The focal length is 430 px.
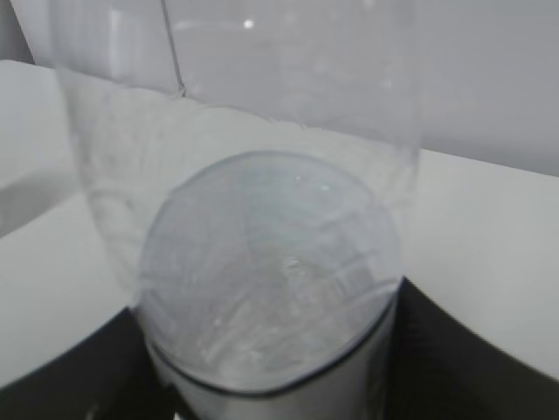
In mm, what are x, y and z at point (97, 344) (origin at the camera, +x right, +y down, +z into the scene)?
(-34, 28, 80)

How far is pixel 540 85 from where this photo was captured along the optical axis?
295mm

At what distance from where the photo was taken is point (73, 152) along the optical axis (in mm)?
422

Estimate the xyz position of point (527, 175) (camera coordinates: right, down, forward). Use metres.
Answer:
(0.178, -0.014, 0.314)

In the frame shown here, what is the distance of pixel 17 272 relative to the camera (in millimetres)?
285

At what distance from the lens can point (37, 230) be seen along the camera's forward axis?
1.052 feet

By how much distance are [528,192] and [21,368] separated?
0.326 meters

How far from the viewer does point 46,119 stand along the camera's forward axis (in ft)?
1.641

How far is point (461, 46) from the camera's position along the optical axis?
12.23 inches

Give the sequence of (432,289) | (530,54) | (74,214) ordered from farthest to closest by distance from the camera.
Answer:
(74,214)
(530,54)
(432,289)

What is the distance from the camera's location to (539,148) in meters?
0.317

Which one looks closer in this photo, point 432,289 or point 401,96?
point 432,289

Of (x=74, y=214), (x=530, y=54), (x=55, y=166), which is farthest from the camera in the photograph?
(x=55, y=166)

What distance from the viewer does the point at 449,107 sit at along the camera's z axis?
339 millimetres

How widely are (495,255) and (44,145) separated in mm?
422

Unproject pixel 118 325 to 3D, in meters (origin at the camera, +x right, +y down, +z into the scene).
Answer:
(-0.033, 0.026, 0.087)

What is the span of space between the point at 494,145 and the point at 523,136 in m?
0.021

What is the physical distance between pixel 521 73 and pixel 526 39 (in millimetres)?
23

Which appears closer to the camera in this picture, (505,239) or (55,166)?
(505,239)

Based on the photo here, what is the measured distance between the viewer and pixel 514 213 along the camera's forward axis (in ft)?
0.924

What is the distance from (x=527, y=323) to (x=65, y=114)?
0.497 metres

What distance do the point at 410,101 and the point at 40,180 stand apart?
326 mm

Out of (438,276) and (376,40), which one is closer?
(438,276)
